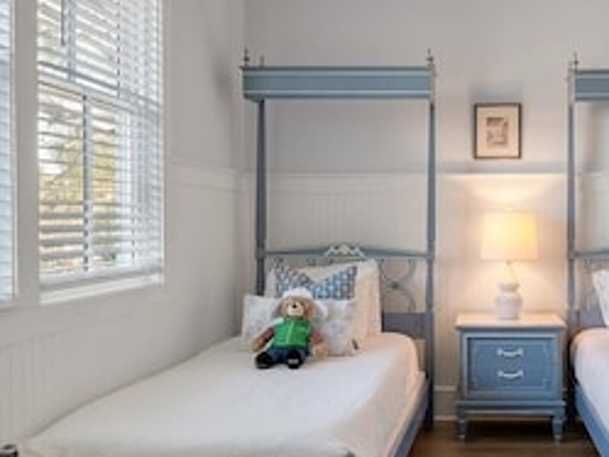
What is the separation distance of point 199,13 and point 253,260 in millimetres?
1525

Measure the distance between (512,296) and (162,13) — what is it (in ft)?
7.80

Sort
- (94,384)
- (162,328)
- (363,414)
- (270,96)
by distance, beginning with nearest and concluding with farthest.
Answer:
(363,414) → (94,384) → (162,328) → (270,96)

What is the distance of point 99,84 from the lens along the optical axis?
300 cm

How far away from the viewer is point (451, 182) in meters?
4.17

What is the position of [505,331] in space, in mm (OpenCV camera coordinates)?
(1126, 575, 3643)

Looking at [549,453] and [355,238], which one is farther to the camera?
[355,238]

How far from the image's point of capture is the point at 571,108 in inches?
153

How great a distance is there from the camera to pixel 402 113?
4.27 metres

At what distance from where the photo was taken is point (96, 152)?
9.95 feet

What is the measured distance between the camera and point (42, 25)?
8.78ft

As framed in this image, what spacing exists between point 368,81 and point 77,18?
5.27 feet

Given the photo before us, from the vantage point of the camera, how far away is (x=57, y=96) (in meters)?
2.77

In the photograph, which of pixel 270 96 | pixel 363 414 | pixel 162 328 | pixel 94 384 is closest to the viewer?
pixel 363 414

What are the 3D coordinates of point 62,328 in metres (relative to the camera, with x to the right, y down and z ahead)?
(-0.81, 0.35, 2.67)

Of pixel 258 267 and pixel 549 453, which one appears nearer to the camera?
pixel 549 453

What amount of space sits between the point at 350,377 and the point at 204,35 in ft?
7.06

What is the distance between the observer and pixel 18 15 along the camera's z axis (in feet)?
8.18

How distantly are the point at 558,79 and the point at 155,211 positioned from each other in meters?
2.48

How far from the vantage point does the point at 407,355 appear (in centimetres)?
346

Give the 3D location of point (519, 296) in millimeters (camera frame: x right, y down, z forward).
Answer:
(1300, 413, 3904)

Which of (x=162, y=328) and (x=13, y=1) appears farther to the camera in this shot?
(x=162, y=328)

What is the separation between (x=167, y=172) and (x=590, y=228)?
2466 millimetres
